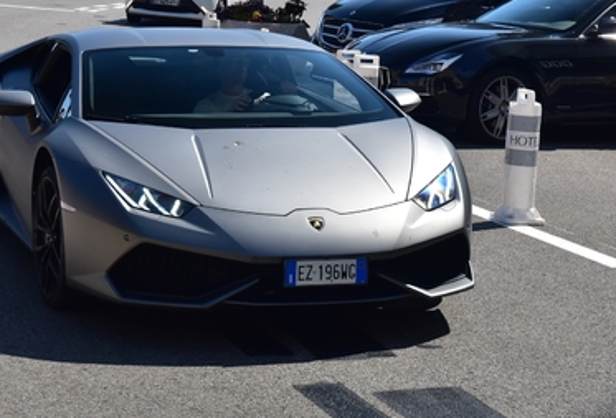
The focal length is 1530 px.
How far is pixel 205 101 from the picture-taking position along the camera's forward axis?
302 inches

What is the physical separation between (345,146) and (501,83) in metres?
6.50

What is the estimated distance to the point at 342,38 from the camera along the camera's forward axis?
1744cm

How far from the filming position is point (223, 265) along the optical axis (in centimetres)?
657

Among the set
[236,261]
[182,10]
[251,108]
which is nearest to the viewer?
[236,261]

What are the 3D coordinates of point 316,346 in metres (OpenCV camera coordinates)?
(0.04, 0.61, 6.80)

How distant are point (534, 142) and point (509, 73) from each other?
3.70m

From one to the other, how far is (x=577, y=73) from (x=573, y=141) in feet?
2.70

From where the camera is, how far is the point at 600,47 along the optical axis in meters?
14.0

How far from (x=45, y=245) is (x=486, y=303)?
7.30 ft

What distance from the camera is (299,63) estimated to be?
8.13m

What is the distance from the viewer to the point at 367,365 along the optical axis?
653 centimetres

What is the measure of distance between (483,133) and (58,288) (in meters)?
7.10

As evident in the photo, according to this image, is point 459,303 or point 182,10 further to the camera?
point 182,10

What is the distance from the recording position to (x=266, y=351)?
22.0ft

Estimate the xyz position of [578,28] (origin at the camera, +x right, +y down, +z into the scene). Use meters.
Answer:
(2.49, -1.65, 14.03)

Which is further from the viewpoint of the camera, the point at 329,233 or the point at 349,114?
the point at 349,114

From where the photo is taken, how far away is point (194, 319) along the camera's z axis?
23.4 feet

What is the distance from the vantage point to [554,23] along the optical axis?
46.8 ft

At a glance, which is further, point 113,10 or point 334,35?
point 113,10

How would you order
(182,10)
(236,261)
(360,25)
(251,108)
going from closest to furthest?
(236,261) < (251,108) < (360,25) < (182,10)

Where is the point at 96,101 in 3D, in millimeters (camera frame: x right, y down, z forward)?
(-1053, -534, 7599)

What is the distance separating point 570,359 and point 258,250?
1477mm
